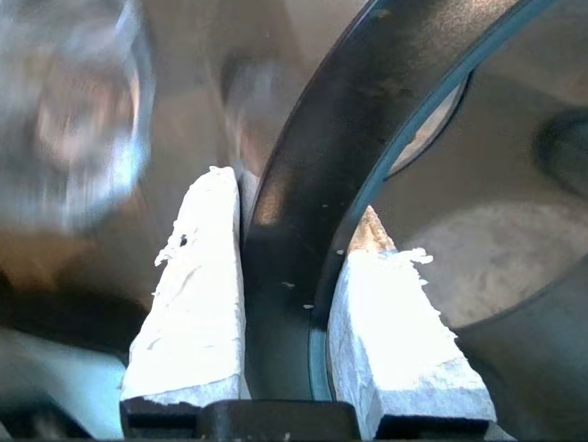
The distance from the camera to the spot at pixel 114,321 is 669 mm.
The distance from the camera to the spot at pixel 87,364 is 514 mm.
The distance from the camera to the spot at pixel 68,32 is 339 mm.
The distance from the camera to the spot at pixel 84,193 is 372 mm.
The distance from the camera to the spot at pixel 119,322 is 672 mm.
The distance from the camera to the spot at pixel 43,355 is 488 mm.
